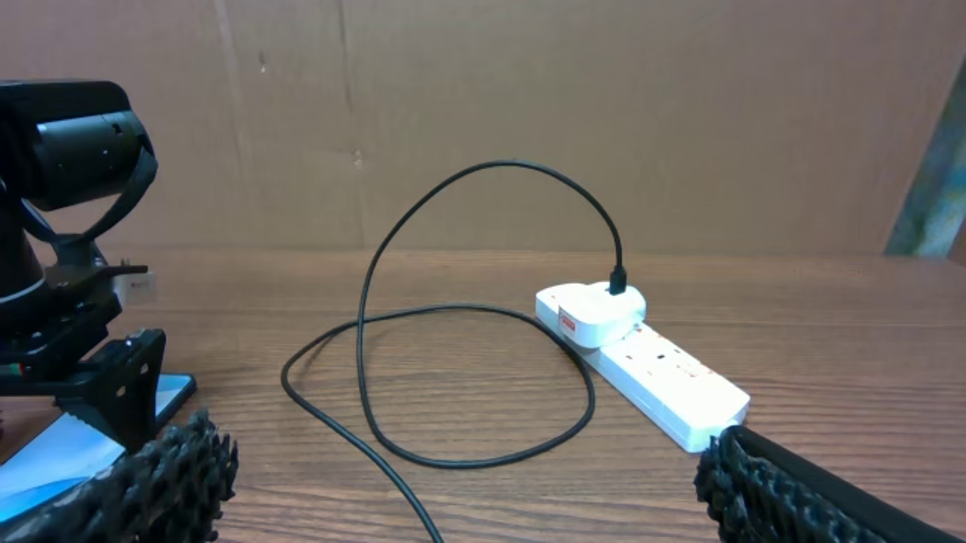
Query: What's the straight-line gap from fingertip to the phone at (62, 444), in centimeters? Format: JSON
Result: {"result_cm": 37.5}
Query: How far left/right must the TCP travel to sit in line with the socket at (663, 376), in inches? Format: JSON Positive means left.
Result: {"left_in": -5.3}
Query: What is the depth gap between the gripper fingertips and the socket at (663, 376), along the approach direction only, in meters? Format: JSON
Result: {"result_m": 0.225}
